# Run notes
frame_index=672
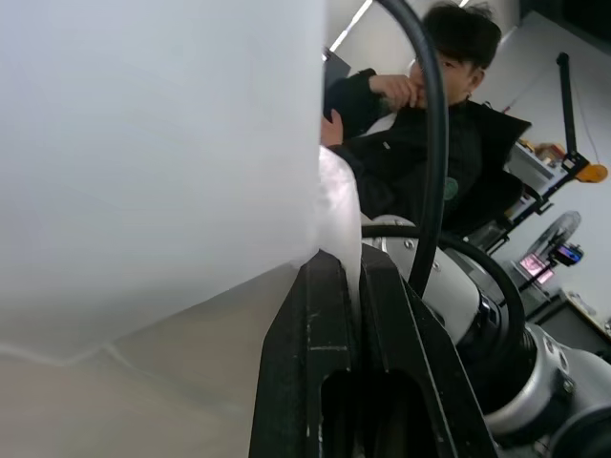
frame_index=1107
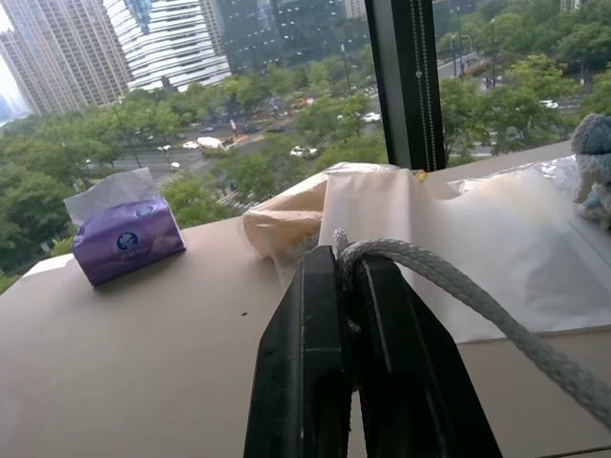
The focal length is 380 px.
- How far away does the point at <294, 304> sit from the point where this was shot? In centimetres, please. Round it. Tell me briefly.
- 7 centimetres.
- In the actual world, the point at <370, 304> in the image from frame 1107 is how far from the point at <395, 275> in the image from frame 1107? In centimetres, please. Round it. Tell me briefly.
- Approximately 1 centimetre.
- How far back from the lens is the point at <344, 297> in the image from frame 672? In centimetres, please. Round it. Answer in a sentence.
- I'd estimate 7 centimetres.
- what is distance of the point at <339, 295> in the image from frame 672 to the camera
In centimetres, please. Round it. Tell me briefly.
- Around 7 centimetres.
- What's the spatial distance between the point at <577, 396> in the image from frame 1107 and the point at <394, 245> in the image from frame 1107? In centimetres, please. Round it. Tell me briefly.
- Roughly 4 centimetres.
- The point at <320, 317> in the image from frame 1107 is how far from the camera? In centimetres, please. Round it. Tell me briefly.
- Estimated at 7 centimetres.
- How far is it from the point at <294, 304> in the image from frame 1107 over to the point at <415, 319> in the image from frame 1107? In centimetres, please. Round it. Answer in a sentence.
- It comes to 2 centimetres.
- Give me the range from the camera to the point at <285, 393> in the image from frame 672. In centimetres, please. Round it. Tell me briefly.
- Around 6 centimetres.
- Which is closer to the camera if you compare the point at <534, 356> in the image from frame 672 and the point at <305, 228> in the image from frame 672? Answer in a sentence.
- The point at <305, 228> in the image from frame 672 sits closer.
